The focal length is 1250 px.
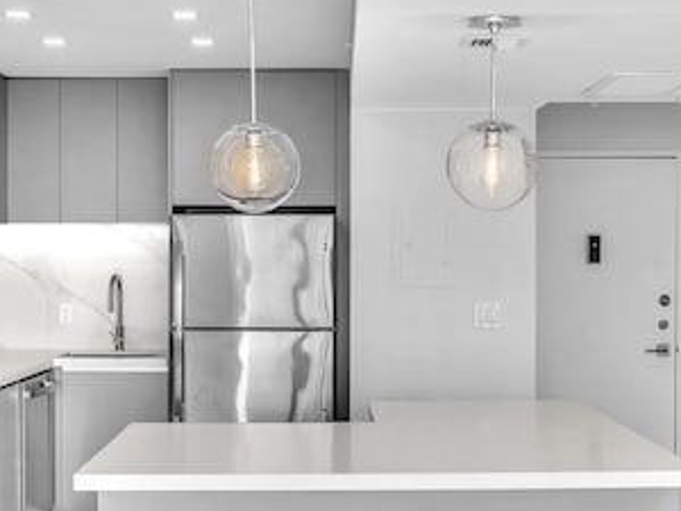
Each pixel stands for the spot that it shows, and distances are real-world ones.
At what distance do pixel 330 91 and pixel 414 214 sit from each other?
1.12 meters

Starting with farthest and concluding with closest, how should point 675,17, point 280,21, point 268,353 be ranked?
point 268,353
point 280,21
point 675,17

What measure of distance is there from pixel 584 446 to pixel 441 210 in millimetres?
1930

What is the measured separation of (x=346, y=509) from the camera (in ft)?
10.8

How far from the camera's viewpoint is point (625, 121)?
21.9 ft

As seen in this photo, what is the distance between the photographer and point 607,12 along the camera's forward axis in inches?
126

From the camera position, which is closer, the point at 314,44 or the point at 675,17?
the point at 675,17

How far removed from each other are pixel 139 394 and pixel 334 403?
1.01 m

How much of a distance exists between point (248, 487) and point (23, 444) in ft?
9.62

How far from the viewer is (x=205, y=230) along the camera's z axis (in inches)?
233

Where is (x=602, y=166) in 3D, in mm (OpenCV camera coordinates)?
(1389, -468, 6674)

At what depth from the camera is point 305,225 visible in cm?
592

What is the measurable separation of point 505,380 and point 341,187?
1410 millimetres

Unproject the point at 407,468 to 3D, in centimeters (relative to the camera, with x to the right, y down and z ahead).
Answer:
(17, 55, 324)

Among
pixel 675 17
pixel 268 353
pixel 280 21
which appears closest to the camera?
pixel 675 17

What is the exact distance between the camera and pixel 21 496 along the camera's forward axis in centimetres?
585

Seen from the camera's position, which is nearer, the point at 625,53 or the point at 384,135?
the point at 625,53

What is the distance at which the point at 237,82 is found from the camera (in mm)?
6106

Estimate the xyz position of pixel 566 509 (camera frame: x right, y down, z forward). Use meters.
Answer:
(0.60, 0.67, 3.31)

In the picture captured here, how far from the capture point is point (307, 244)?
5.92 m

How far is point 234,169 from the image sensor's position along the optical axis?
3.40 metres

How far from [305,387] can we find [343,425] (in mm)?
1934

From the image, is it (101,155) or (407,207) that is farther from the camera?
(101,155)
